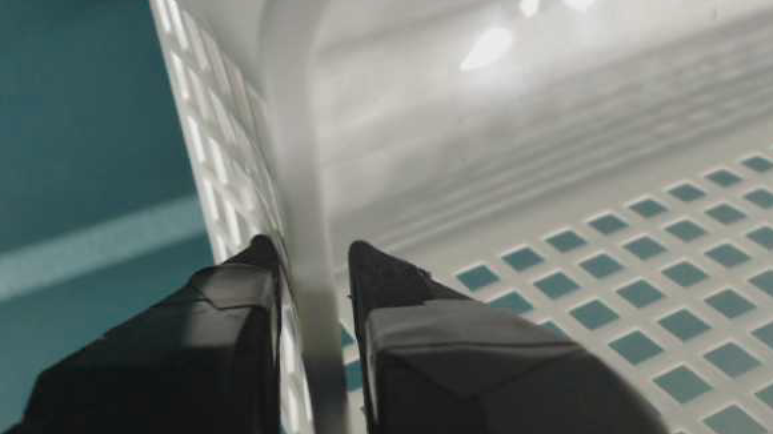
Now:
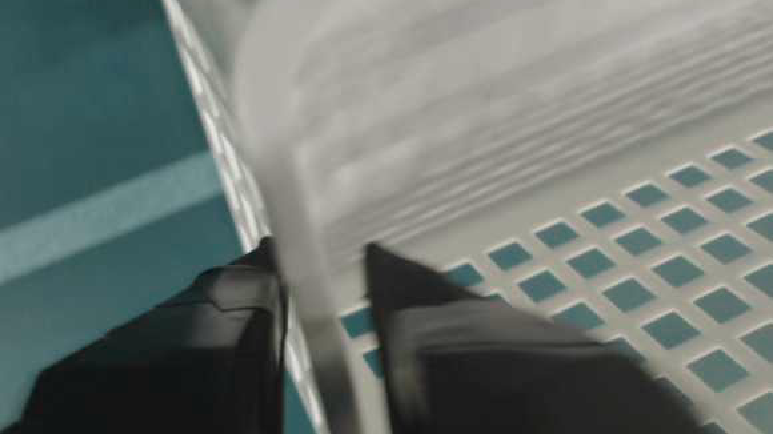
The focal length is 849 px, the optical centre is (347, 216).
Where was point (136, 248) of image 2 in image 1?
[131, 274]
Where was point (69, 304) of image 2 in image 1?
[67, 321]
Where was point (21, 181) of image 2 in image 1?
[36, 209]
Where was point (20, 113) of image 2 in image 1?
[42, 150]
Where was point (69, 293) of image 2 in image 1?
[68, 312]
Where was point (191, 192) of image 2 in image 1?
[183, 226]
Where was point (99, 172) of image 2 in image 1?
[105, 204]
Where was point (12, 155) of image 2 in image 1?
[31, 185]
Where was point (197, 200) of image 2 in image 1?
[188, 234]
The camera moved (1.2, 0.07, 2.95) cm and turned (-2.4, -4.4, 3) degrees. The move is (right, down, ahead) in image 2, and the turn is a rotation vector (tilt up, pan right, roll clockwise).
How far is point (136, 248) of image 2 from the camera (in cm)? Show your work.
Same point in image 1: (131, 274)
Lens distortion: small
Corrected for the turn = (131, 274) rotated by (2.4, 4.4, -3) degrees = (202, 247)
Shift in x = 202 - 136 = 66 px
Pixels from centre = 202 - 347 = -145 px
Depth = (focal length * move right - pixels from centre * move ahead) / shift = (849 * 1.2 - (-145) * 2.95) / 66 = (1018.8 - (-427.75)) / 66 = 1446.55 / 66 = 21.9 cm
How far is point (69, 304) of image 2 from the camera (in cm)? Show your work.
Same point in image 1: (67, 321)
Lens distortion: small
Corrected for the turn = (67, 321) rotated by (2.4, 4.4, -3) degrees = (143, 296)
Shift in x = 143 - 69 = 74 px
Pixels from centre = 143 - 347 = -204 px
Depth = (focal length * move right - pixels from centre * move ahead) / shift = (849 * 1.2 - (-204) * 2.95) / 74 = (1018.8 - (-601.8)) / 74 = 1620.6 / 74 = 21.9 cm
